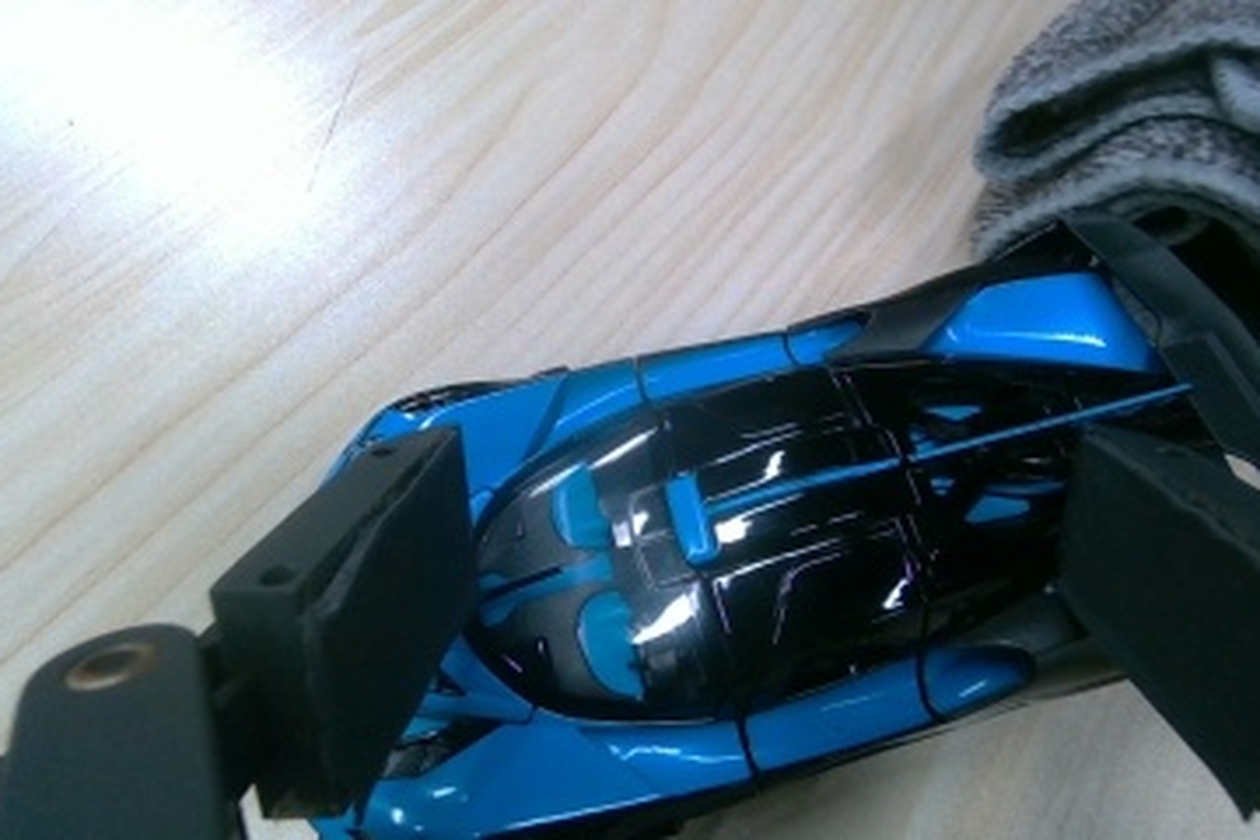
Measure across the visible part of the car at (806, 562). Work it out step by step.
True size ~ 6.2 cm
Edges: (746, 336), (857, 752)
Size in pixels = sqrt((857 - 746)**2 + (752 - 336)**2) = 431 px
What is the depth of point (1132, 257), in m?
0.119
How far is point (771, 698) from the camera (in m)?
0.094
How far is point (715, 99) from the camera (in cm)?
18.0
